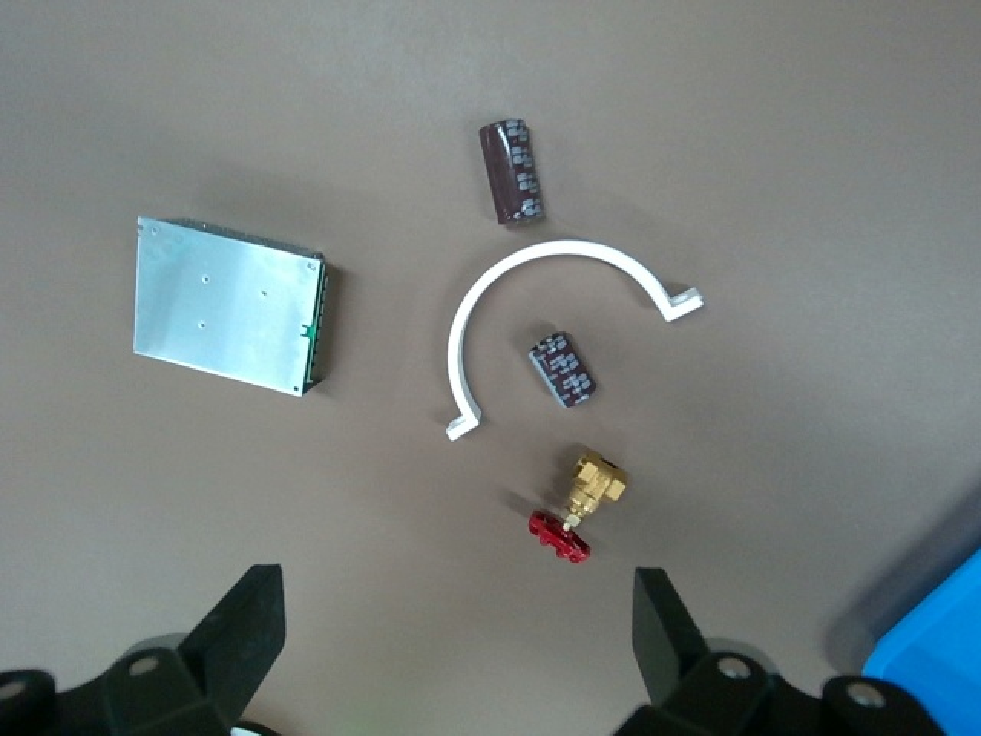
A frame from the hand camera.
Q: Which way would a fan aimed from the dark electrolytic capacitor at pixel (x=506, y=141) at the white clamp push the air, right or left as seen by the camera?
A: right
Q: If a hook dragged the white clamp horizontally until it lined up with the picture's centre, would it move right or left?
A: left
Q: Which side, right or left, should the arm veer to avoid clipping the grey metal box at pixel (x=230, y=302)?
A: right
